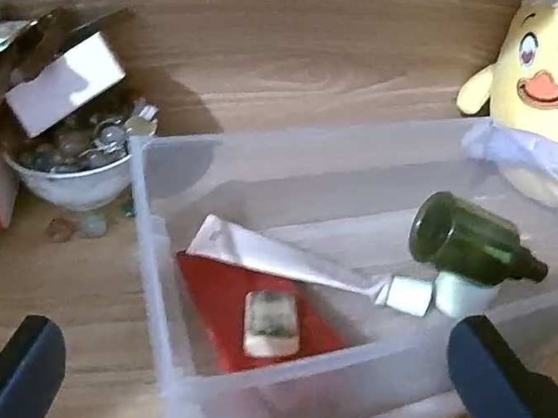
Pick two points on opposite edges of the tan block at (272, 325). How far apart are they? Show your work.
Physical span: about 2.7 cm
Edges: (243, 325), (300, 325)
Span in pixels = 300 - 243 = 57 px
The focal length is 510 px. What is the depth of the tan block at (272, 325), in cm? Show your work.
Distance = focal length * physical span / span in pixels = 510 * 2.7 / 57 = 24.2 cm
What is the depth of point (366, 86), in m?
0.430
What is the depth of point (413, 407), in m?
0.228
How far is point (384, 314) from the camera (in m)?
0.290
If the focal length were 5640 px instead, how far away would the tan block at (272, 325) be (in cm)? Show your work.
Distance = focal length * physical span / span in pixels = 5640 * 2.7 / 57 = 267.2 cm
